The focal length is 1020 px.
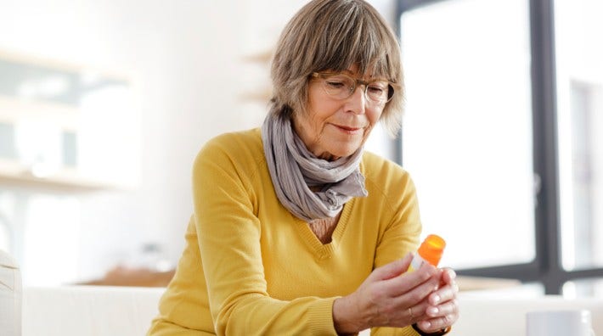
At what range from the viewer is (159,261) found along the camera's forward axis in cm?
502

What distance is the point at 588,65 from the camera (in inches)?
179

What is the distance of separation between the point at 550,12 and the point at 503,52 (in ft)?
1.06

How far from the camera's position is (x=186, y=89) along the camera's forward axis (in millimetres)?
5309

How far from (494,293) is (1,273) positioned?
11.4 feet

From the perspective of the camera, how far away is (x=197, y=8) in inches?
211

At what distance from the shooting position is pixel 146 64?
5.17 metres

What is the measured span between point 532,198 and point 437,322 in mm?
3261

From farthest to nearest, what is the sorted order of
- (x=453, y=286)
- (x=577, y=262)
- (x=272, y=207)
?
(x=577, y=262)
(x=272, y=207)
(x=453, y=286)

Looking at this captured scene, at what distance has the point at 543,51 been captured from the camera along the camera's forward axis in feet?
15.3

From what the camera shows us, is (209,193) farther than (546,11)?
No

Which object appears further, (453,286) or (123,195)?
(123,195)

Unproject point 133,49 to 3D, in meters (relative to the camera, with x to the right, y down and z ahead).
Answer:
(-0.84, -0.60, 5.14)

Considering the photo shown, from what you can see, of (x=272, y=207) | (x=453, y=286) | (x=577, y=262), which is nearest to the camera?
(x=453, y=286)

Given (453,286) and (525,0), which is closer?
(453,286)

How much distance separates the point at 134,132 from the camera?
16.5ft

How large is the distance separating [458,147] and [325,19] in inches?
134

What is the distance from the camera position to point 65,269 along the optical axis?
191 inches

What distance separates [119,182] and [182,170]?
436mm

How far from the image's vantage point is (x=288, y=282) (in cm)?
175

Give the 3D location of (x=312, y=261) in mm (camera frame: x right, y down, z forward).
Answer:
(20, 163, 1772)

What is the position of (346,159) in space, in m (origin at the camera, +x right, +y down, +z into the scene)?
(0.08, -0.02, 1.83)

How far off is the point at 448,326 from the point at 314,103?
45 cm
